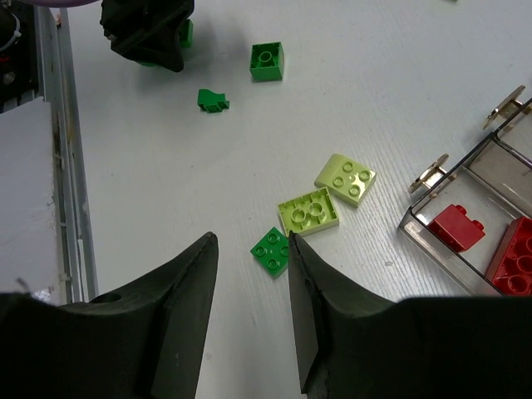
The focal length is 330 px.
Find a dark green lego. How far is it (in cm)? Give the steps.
Pixel: (211, 101)
Edge pixels: (198, 100), (228, 100)
Size in the image = 228 - 198 = 30 px
Actual size ≈ 3.3 cm
Depth = focal length * actual size / size in the image = 330 * 3.3 / 30 = 36.3 cm
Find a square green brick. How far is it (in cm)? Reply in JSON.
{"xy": [270, 251], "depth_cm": 28.7}
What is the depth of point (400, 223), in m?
0.283
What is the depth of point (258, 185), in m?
0.327
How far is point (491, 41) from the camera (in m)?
0.305
